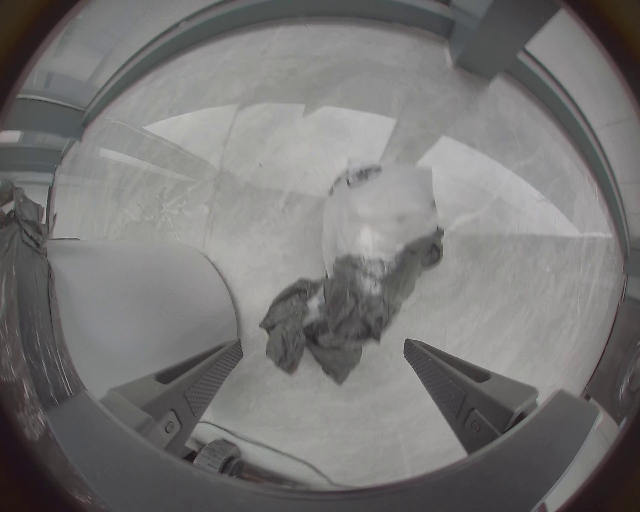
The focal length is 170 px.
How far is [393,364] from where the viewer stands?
16.6cm

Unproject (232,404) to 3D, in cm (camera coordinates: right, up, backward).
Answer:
(-14.1, -23.7, -20.5)

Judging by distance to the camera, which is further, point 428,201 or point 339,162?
point 339,162

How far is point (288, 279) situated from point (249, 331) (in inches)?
3.38

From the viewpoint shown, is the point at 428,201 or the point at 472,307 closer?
the point at 428,201

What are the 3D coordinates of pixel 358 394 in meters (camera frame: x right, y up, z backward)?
(0.047, -0.169, -0.175)

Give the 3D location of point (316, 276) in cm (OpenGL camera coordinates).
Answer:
(-0.3, -1.9, -17.1)

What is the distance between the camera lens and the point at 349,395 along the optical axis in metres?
0.18

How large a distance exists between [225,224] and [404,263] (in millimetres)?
183

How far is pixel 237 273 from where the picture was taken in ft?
0.60

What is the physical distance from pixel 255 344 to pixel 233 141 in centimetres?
24.7

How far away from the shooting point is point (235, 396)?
20.3 centimetres

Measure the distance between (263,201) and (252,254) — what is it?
57 millimetres

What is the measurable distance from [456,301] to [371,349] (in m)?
0.11

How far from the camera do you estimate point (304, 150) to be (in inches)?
6.25

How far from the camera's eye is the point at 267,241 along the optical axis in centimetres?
17.4

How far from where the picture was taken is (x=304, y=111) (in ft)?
0.50

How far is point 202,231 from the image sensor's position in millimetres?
185

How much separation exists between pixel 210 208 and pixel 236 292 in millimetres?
106

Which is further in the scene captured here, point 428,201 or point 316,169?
point 316,169

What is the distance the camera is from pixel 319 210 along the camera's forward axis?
0.16 meters
